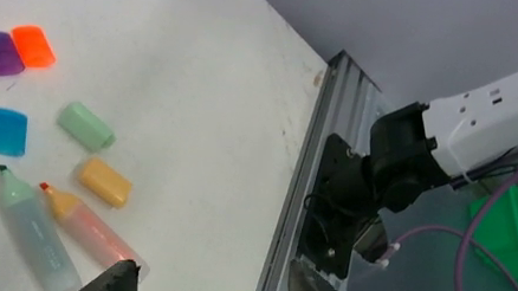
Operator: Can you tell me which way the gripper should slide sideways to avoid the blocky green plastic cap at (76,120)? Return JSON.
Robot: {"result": "right"}
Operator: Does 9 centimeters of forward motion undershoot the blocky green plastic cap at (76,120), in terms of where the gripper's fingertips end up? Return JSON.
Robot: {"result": true}
